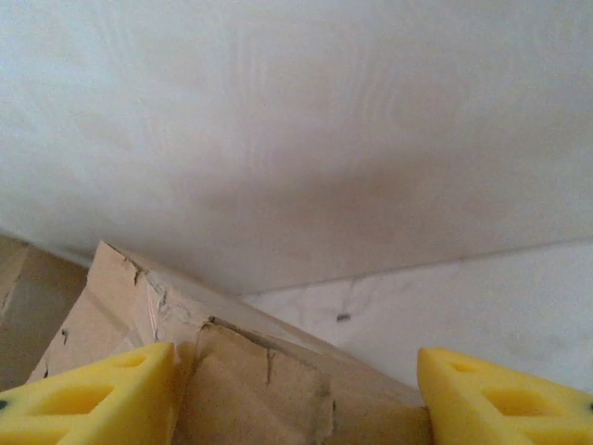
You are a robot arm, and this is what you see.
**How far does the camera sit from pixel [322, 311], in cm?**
28.1 cm.

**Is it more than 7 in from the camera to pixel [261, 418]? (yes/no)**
No.

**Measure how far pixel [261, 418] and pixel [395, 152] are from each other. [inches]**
4.8 in.

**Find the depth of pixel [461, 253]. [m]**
0.222 m.

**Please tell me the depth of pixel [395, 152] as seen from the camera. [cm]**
15.9 cm.

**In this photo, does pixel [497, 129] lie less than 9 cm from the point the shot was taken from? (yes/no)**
No.

